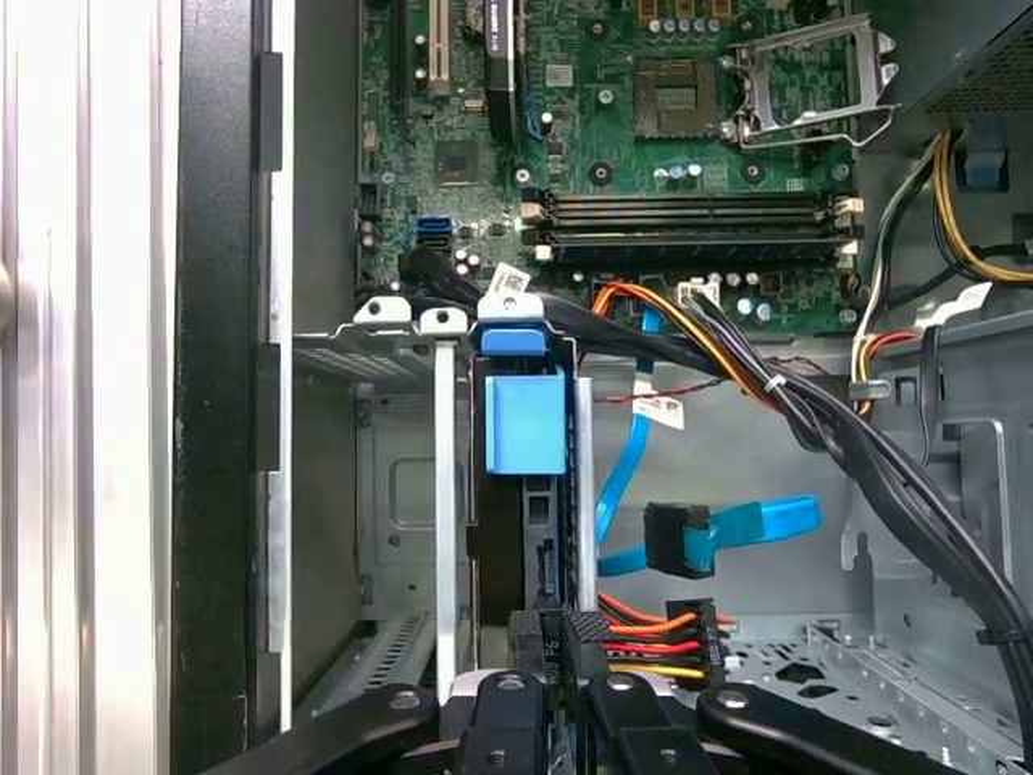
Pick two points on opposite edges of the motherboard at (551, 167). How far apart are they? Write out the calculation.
Real size ≈ 24.1 cm
Edge pixels: (362, 167), (853, 167)
Size in the image = 853 - 362 = 491 px
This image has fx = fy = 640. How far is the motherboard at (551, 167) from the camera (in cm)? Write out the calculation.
Depth = focal length · real size / size in the image = 640 · 24.1 / 491 = 31.4 cm
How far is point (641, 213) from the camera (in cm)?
30.3
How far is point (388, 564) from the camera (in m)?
0.319
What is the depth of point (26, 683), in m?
0.324
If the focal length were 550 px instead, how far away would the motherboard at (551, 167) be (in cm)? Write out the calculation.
Depth = focal length · real size / size in the image = 550 · 24.1 / 491 = 27.0 cm
